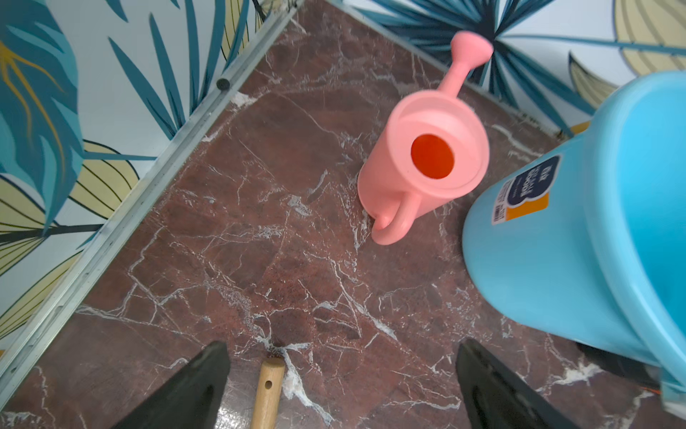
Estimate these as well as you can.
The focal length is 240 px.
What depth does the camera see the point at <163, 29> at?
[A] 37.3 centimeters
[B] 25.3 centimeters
B
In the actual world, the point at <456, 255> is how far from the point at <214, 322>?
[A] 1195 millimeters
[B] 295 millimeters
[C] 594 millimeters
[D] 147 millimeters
B
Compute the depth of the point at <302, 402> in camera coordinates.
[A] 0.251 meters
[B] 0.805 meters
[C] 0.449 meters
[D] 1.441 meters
A
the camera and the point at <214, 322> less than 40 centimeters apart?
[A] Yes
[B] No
A
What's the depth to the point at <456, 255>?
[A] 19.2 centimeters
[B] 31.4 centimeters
B
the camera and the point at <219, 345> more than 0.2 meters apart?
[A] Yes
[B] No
B
